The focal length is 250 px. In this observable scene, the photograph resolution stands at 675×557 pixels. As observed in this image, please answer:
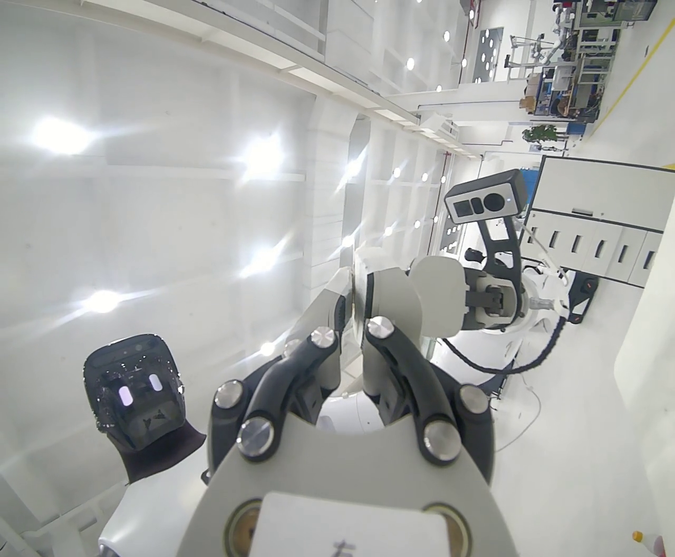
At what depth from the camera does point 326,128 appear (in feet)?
11.65

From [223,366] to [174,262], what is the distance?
169.7cm

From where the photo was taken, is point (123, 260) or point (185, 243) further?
point (185, 243)

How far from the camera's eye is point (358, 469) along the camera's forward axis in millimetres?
56

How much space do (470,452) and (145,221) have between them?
312.1 cm

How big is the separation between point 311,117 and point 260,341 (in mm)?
3390

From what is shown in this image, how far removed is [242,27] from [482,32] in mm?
6159

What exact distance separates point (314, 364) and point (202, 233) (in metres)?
3.25

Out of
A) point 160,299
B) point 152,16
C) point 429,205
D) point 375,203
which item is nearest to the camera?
point 152,16

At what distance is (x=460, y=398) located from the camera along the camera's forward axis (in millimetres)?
72

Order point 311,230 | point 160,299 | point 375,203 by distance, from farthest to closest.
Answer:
point 375,203, point 311,230, point 160,299

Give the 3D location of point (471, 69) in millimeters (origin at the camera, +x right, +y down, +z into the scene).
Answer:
(2941, -4512, 5579)

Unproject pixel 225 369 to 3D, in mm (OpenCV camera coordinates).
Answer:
(-1691, 1482, 3561)

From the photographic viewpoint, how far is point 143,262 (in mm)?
2468

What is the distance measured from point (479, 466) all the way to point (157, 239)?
10.396 ft

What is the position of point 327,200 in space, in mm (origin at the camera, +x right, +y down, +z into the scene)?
(-227, -1051, 3991)

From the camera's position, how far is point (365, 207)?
4.78m

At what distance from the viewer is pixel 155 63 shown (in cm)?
210.6

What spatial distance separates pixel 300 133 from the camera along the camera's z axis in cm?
346.1

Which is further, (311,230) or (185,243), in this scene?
(311,230)

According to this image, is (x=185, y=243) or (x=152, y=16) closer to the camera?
(x=152, y=16)

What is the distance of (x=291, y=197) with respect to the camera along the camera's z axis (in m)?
3.67

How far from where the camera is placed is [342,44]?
3202 millimetres
